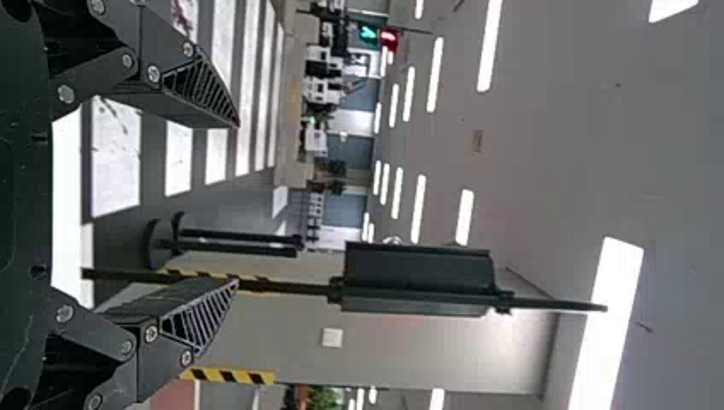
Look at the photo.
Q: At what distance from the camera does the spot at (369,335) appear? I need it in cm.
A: 236.6cm
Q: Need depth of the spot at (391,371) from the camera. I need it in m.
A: 2.407m
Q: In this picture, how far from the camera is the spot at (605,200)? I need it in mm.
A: 2138mm
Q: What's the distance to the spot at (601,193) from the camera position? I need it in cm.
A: 217.3cm
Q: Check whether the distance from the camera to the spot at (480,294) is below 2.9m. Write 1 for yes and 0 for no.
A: 1
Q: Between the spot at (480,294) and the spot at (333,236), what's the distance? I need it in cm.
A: 755.2cm
